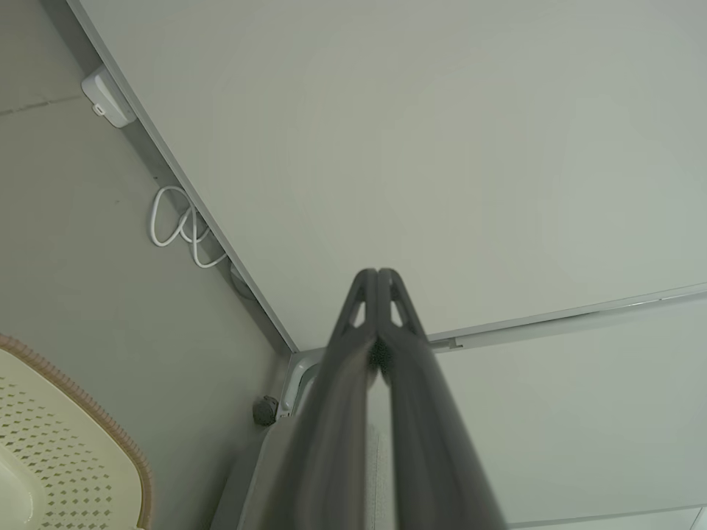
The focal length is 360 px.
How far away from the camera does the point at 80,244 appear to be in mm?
589

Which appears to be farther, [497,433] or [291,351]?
[497,433]

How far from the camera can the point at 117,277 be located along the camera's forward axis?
0.64 meters

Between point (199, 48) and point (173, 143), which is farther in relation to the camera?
point (173, 143)

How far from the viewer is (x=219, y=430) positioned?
77.0cm

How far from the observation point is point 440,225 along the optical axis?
2.378 ft

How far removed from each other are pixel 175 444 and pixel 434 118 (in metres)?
0.73

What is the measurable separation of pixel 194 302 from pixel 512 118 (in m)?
0.72

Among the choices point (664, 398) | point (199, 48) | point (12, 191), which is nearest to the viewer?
point (12, 191)

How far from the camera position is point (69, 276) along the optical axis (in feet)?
1.84

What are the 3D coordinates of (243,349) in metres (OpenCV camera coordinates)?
(-0.263, 0.203, 0.905)

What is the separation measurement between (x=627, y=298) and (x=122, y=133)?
1.12m

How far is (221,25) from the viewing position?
0.57 meters

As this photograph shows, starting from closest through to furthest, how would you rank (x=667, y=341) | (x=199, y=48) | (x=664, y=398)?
(x=199, y=48), (x=667, y=341), (x=664, y=398)

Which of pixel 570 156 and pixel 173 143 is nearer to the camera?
pixel 570 156

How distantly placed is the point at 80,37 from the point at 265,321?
0.72 metres

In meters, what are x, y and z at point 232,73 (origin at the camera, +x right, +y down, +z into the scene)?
(-0.201, -0.322, 0.607)

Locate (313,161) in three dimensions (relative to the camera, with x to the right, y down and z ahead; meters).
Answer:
(-0.073, -0.195, 0.679)

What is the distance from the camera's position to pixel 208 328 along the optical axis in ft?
2.66

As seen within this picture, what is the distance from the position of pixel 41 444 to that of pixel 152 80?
560mm

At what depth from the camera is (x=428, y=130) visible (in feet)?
2.03

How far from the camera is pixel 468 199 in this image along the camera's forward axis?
68.4 cm

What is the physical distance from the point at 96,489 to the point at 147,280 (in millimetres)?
355
